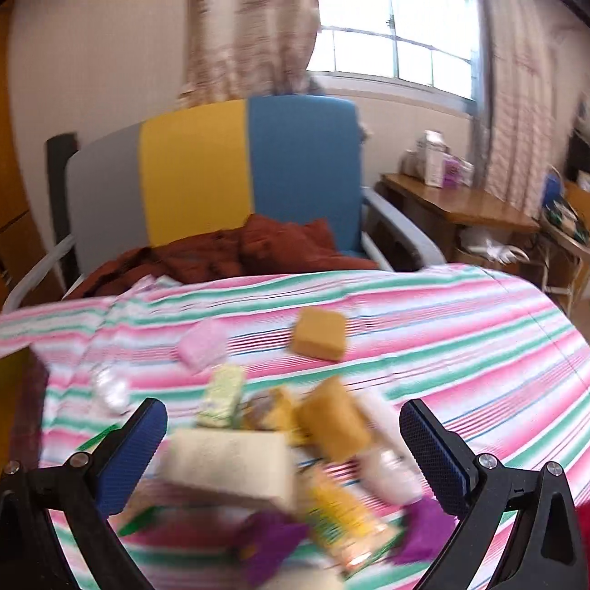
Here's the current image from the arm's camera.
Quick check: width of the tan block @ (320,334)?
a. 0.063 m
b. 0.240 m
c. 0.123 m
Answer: a
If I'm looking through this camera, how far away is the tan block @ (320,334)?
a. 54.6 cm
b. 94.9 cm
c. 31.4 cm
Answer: c
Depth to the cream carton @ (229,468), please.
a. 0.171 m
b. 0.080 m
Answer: a
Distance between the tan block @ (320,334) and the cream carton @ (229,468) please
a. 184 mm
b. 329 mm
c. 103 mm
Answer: a
